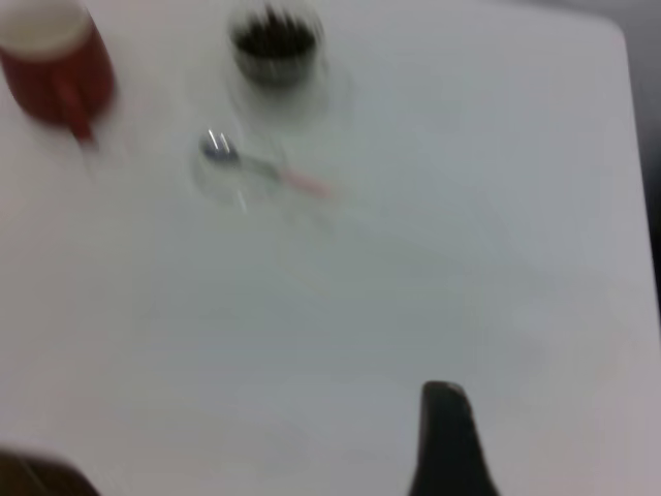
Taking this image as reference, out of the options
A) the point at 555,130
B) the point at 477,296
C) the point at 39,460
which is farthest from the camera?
the point at 555,130

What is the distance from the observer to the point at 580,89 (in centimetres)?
66.2

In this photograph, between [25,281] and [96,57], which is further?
[96,57]

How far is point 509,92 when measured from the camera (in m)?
0.655

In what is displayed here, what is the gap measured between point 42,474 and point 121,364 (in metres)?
0.092

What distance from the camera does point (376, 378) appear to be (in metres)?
0.493

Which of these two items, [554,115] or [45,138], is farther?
[554,115]

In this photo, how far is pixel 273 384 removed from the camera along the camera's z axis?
0.486m

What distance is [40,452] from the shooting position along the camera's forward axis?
0.454m

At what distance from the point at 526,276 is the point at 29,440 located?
0.414m

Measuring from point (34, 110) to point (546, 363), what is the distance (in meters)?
0.492

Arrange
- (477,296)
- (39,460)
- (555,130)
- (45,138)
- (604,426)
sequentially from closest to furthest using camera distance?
(39,460)
(604,426)
(477,296)
(45,138)
(555,130)

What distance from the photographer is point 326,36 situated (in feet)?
2.237

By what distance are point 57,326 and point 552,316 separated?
0.402 meters

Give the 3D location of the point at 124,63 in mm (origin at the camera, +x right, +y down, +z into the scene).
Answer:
(-203, -193, 640)

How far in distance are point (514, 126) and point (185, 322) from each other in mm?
374

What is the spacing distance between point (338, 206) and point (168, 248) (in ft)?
0.507

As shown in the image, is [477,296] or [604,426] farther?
[477,296]

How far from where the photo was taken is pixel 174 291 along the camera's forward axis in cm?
52.0

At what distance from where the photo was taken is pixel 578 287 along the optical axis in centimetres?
54.4

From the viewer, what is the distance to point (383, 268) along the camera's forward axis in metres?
0.543

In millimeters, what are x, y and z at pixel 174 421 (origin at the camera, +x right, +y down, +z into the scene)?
(-112, 124, 469)

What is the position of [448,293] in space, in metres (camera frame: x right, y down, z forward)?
(0.105, 0.034, 0.534)
